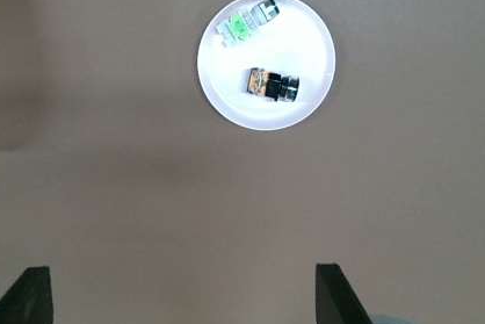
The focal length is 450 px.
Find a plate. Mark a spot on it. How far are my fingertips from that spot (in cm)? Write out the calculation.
Where the fingertips would meet: pixel (182, 273), depth ≈ 16.4 cm
Plate: pixel (294, 44), depth ≈ 61.2 cm
Ahead = object depth - fingertip depth = 61.2 - 16.4 = 44.8 cm
Right of the fingertips ≈ 12.2 cm
Down from the fingertips ≈ -14.8 cm
Total distance = √(ahead² + right² + down²) = √(44.8² + 12.2² + (-14.8)²) = 48.7 cm
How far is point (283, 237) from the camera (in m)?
0.660
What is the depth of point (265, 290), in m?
0.676
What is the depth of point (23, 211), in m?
0.680
